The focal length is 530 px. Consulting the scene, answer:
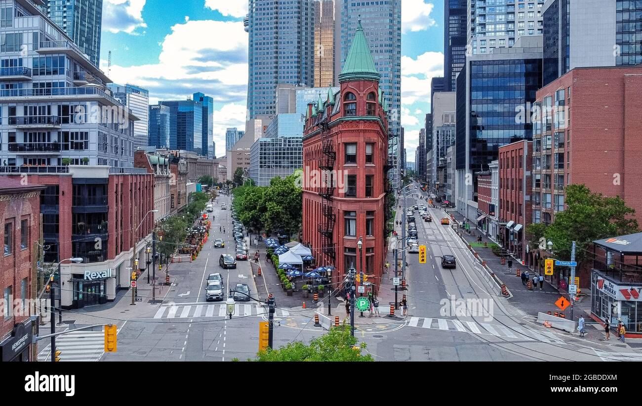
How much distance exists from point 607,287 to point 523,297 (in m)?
10.8

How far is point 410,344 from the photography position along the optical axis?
32.5 metres

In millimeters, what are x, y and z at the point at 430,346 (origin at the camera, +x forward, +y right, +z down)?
(32062, 6644, 8659)

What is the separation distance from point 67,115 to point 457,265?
48.9 m

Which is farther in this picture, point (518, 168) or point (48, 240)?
point (518, 168)

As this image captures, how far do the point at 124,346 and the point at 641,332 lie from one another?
33707 mm

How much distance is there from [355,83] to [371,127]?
4.17 m

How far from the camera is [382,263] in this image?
193ft

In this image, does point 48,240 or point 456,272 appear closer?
point 48,240

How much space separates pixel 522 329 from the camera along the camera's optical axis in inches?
1458

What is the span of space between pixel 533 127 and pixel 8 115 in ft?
202

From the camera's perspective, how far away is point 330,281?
161 ft

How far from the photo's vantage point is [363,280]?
39.0 meters

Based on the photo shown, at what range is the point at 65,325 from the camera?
38281 millimetres

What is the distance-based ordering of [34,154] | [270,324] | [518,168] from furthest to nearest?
[518,168]
[34,154]
[270,324]

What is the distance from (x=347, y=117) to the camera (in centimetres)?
4719

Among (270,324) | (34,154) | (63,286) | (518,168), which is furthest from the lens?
(518,168)

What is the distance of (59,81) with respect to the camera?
59.3m

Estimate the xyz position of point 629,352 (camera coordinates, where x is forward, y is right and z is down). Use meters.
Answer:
(31.58, 18.39, 8.91)

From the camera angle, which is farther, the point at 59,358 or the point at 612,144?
the point at 612,144

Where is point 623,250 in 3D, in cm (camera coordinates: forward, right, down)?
(3625, 2068, 327)

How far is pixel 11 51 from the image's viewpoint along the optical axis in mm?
60000

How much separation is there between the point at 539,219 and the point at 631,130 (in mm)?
16460
